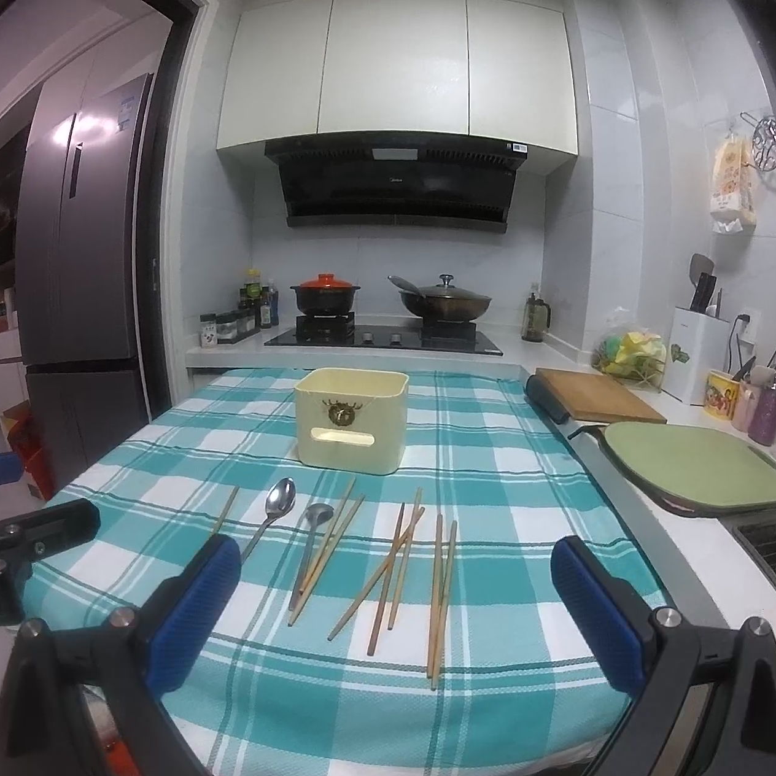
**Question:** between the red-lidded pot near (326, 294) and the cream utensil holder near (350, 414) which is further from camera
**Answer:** the red-lidded pot

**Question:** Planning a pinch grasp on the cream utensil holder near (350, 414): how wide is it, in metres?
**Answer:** 0.16 metres

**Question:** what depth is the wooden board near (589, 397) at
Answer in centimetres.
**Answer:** 69 centimetres

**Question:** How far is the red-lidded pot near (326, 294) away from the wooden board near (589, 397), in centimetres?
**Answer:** 89 centimetres

